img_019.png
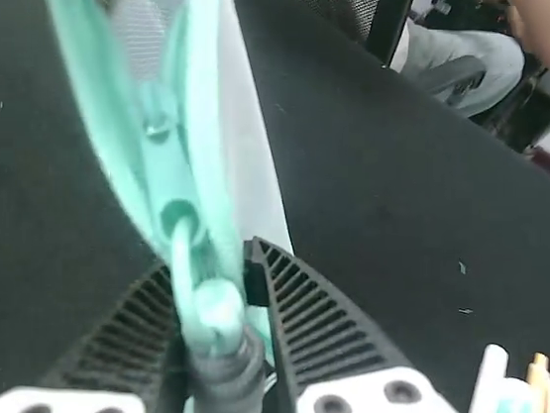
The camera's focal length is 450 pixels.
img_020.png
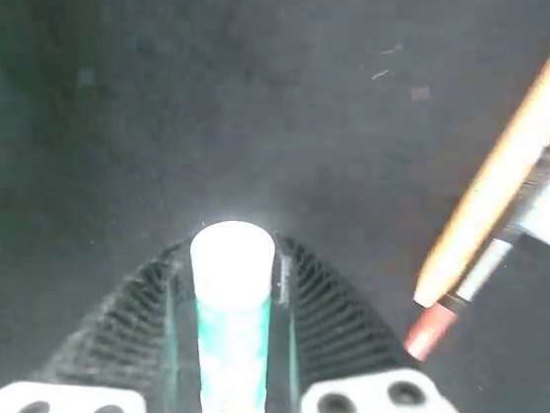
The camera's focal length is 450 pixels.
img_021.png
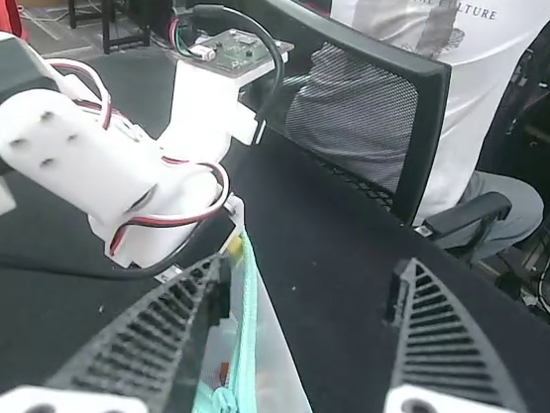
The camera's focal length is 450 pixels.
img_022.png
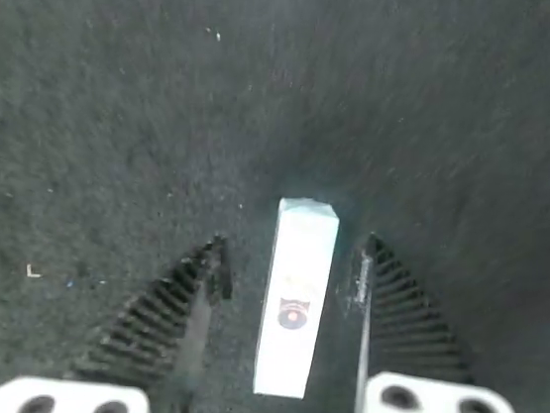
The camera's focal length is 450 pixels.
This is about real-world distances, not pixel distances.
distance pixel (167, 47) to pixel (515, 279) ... 13.0 cm
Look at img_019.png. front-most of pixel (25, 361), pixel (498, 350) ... pixel (25, 361)
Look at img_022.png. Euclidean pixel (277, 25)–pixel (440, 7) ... 4.5 cm
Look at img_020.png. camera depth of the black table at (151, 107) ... 16.8 cm
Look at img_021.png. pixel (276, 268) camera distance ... 45.9 cm
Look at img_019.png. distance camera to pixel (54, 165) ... 28.1 cm
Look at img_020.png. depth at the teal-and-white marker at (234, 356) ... 12.8 cm
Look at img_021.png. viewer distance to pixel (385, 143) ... 59.1 cm
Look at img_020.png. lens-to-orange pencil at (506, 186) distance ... 18.2 cm
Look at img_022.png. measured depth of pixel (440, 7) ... 12.5 cm
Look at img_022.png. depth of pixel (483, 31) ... 12.7 cm
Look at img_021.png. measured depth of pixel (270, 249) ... 47.5 cm
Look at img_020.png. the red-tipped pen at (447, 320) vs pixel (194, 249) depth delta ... 7.6 cm
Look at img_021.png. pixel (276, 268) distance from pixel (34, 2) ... 238.0 cm
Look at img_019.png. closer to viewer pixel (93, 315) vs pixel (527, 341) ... pixel (93, 315)
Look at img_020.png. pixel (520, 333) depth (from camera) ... 20.8 cm
